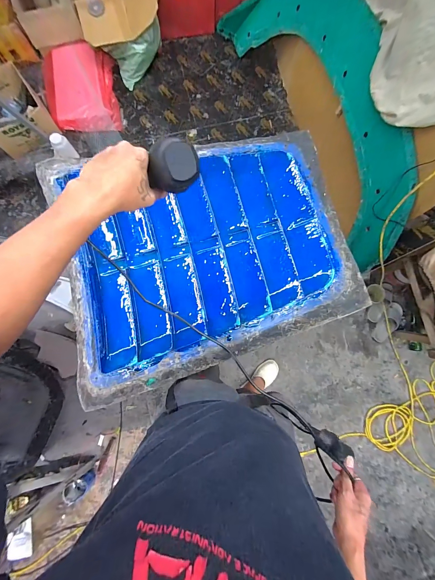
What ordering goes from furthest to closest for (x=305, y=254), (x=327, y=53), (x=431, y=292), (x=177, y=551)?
(x=327, y=53) > (x=431, y=292) > (x=305, y=254) > (x=177, y=551)

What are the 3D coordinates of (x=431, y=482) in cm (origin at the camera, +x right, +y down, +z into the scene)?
(115.3, 103.8, 133.2)

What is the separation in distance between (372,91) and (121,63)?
1550mm

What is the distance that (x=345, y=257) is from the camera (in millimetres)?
691

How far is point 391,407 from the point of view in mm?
1367

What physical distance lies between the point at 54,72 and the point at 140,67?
0.547 m

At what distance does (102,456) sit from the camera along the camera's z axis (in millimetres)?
1315

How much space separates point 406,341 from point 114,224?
164.6 cm

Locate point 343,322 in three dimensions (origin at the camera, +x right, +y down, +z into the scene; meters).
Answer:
(0.747, 0.194, 1.460)

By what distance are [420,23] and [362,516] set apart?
1.389m

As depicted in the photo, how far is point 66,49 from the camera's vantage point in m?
1.491

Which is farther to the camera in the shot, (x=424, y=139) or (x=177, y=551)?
(x=424, y=139)

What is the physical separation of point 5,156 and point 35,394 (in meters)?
1.441

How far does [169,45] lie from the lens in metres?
1.716

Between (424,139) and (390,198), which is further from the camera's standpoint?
(390,198)

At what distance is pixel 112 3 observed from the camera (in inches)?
56.54

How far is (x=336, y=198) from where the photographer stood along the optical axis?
59.74 inches

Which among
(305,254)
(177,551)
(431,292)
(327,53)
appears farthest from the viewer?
(327,53)

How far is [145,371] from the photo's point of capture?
2.062 ft

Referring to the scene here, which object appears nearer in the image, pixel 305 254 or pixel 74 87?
pixel 305 254

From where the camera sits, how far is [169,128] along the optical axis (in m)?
1.634

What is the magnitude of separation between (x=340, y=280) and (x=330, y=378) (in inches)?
38.26

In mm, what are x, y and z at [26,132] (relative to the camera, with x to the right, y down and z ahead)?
(-1109, -913, 1433)
